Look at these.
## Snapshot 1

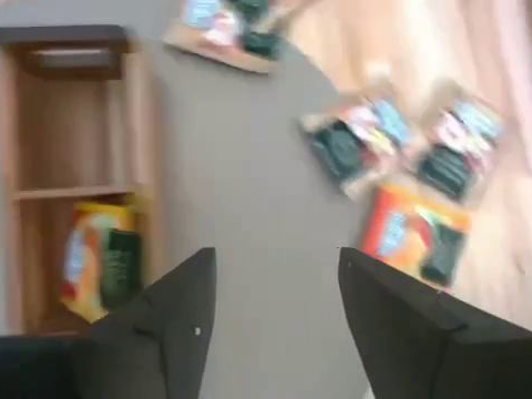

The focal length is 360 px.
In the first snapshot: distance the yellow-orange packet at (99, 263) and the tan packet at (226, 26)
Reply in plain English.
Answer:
It's about 173 mm.
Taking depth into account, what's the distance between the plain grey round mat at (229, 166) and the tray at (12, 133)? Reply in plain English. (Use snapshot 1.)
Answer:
Somewhere around 127 mm.
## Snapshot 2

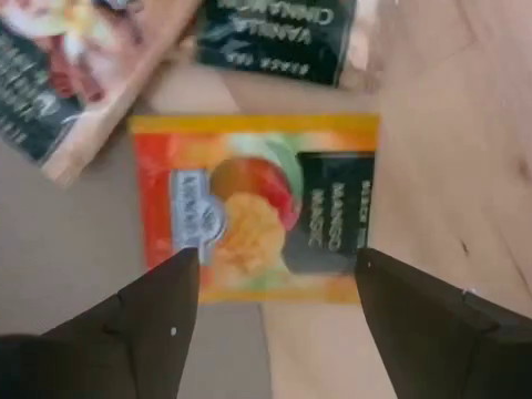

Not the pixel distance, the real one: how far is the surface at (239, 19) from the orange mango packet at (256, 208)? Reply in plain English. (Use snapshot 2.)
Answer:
About 56 mm apart.
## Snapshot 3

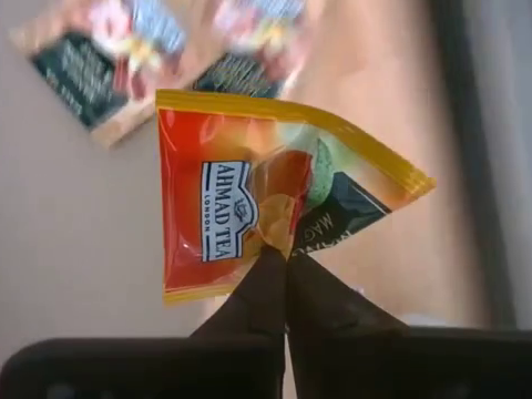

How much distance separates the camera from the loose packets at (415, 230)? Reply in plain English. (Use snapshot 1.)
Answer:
Its depth is about 262 mm.
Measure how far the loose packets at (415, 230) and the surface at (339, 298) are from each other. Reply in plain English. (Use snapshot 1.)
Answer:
Looks like 73 mm.
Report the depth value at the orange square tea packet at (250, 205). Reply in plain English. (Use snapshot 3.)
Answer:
96 mm.
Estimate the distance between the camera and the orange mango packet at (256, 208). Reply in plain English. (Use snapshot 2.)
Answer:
Depth: 116 mm.
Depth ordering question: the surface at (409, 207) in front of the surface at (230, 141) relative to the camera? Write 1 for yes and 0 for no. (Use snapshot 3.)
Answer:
0
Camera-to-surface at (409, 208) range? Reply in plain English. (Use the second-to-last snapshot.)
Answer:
120 mm from the camera.
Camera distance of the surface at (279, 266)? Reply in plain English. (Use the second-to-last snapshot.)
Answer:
Close to 123 mm.
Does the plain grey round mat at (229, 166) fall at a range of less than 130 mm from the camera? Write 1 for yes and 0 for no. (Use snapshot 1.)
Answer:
0
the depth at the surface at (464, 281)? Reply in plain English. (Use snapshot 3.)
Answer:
The depth is 237 mm.
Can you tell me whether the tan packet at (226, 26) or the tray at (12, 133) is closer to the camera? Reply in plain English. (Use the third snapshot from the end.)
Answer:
It looks like the tray is nearer.
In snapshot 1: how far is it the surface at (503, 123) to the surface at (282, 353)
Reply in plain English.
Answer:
Roughly 235 mm in a straight line.
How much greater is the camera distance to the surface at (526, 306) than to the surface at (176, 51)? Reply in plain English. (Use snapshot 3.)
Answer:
About 79 mm further away.
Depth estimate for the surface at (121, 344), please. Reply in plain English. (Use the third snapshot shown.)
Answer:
Its depth is about 34 mm.
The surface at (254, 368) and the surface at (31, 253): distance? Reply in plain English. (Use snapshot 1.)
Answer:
About 158 mm apart.
